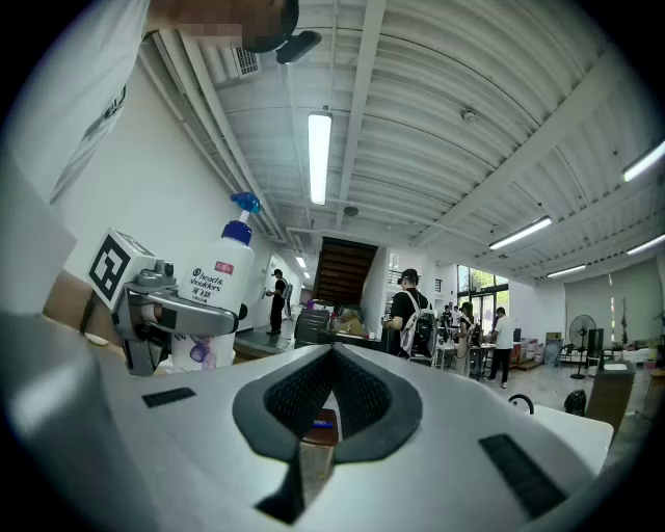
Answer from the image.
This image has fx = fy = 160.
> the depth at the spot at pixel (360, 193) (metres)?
2.1 metres
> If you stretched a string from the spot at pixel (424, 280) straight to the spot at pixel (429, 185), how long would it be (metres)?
1.9 metres
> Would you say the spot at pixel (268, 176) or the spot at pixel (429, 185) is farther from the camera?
the spot at pixel (268, 176)
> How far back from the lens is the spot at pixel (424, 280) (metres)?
2.9 metres
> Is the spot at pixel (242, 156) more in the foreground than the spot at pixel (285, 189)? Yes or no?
yes
